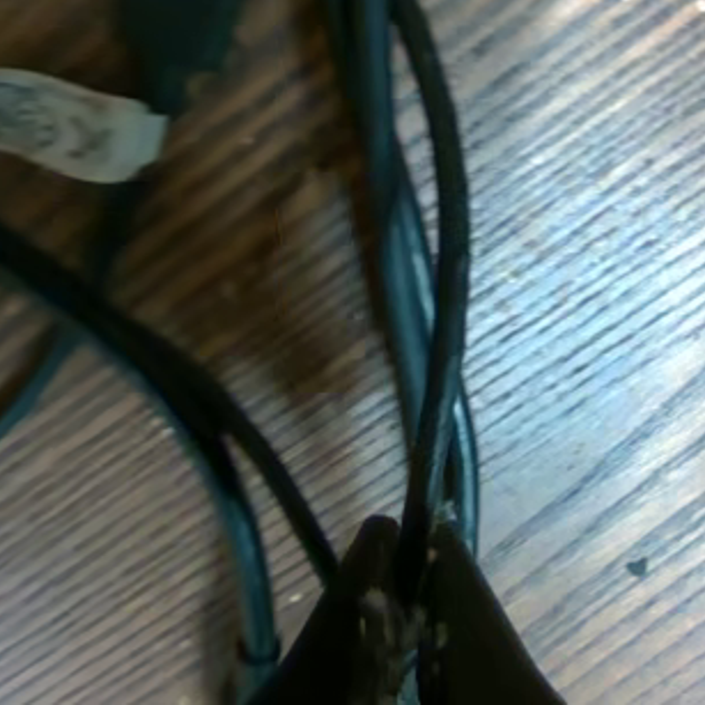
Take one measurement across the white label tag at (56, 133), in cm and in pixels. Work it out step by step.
True size ~ 1.0 cm
Edge pixels: (48, 165), (71, 84)
Apparent size = sqrt((71 - 48)**2 + (165 - 84)**2) = 84 px
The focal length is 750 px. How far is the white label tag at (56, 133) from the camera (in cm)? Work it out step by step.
Distance = focal length * true size / apparent size = 750 * 1.0 / 84 = 8.9 cm
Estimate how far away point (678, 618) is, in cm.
14.9
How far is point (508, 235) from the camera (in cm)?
10.3
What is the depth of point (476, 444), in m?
0.119
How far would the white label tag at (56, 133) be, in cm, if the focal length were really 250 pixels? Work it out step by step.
Distance = focal length * true size / apparent size = 250 * 1.0 / 84 = 3.0 cm
